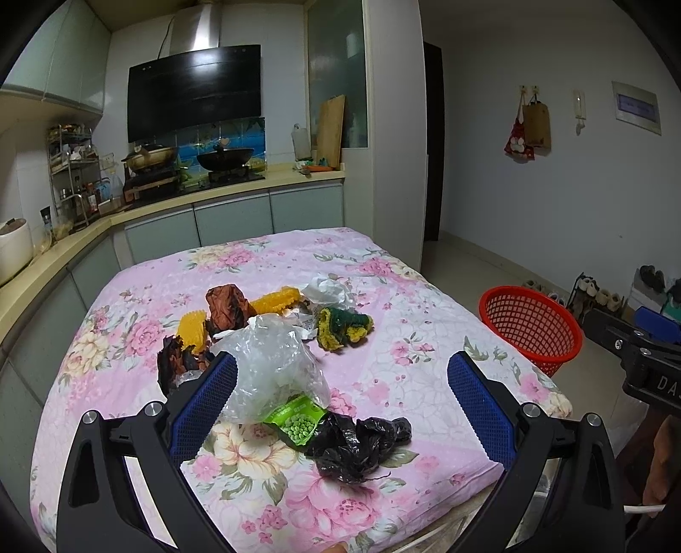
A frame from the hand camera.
How far does the spot at pixel [400, 322] lie from the point of view of this shot? (in metres)
Approximately 0.334 metres.

Check which of the spot at pixel [382, 197] and the spot at pixel [272, 102] is farther from the camera.
The spot at pixel [272, 102].

How distant is the spot at pixel [400, 322] from the spot at pixel [272, 102]? (in metres)
Approximately 1.691 metres.

What distance separates the spot at pixel [548, 347] from the camera? (in metres)
Approximately 0.383 metres.

What distance is there between the spot at pixel [289, 289] and the spot at pixel [119, 211]? (in metres)
Approximately 1.291 metres.

whats closer to the camera the spot at pixel [460, 468] or the spot at pixel [119, 211]
The spot at pixel [460, 468].

